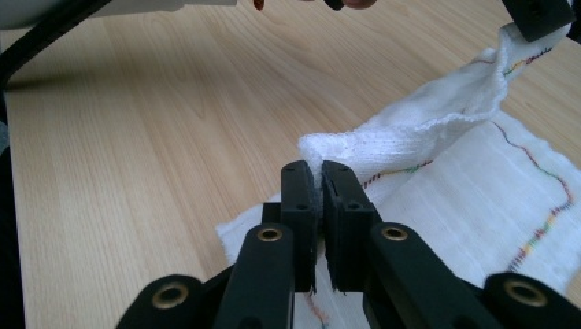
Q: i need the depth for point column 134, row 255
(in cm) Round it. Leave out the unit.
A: 17
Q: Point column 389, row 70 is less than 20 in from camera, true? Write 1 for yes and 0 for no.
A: 1
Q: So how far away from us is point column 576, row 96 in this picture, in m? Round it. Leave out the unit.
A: 0.31
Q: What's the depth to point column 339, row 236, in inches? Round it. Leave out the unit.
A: 3
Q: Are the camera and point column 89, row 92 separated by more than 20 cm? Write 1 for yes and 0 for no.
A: 1
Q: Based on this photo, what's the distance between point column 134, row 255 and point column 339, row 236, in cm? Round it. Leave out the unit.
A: 14
